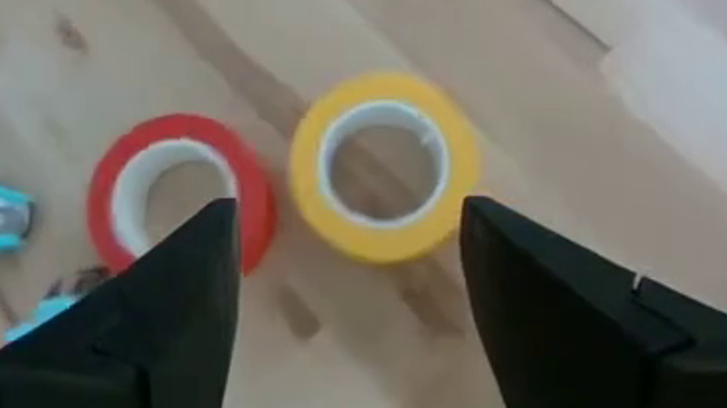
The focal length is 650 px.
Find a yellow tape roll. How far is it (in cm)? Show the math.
Position in the image: (383, 98)
Endpoints: (318, 233), (450, 101)
Size in pixels = √((450 − 318)² + (233 − 101)²) = 187 px
Real size ≈ 6.5 cm
Distance = focal length × real size / size in pixels = 650 × 6.5 / 187 = 22.6 cm
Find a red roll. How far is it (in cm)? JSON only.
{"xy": [173, 139], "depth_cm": 22.7}
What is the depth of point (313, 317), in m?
0.226
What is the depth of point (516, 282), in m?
0.086
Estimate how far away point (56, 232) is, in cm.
24.4
